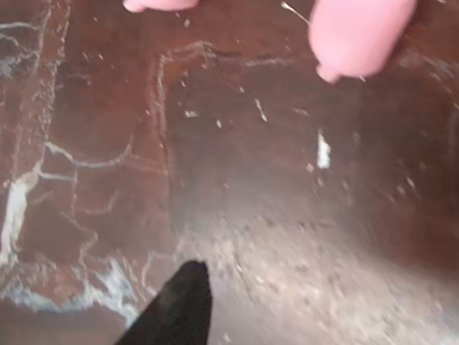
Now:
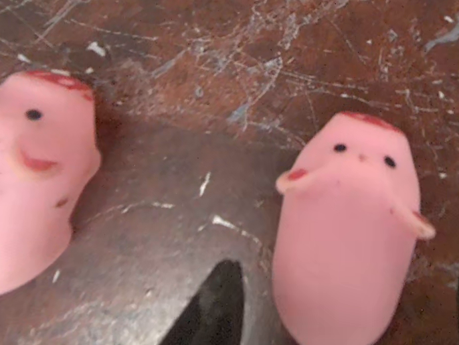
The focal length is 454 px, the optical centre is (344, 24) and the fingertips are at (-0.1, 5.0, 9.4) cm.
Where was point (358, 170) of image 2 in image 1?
out of view
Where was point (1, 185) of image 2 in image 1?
out of view
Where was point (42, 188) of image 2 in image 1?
out of view
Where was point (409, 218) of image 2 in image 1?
out of view
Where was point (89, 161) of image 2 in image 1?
out of view
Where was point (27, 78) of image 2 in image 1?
out of view
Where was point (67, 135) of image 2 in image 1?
out of view
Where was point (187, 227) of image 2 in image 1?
[266, 6]
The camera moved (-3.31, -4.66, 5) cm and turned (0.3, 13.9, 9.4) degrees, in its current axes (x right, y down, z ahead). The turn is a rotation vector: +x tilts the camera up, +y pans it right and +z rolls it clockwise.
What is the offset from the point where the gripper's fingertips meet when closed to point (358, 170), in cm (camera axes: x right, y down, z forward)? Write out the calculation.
In image 1: out of view, so can't triangulate
Estimated depth ~ 9.6 cm
Right of the camera ~ 0.3 cm
Down from the camera ~ 2.9 cm
From the fingertips = (right, down, depth) - fingertips = (0.3, 2.9, 9.6) - (-0.1, 5.0, 9.4) = (0.4, -2.1, 0.2) cm
Between the fingers? no
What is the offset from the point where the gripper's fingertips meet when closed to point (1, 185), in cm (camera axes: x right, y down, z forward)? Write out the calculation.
In image 1: out of view, so can't triangulate
Estimated depth ~ 9.6 cm
Right of the camera ~ -7.3 cm
Down from the camera ~ 3.2 cm
From the fingertips = (right, down, depth) - fingertips = (-7.3, 3.2, 9.6) - (-0.1, 5.0, 9.4) = (-7.2, -1.8, 0.2) cm
Between the fingers? no
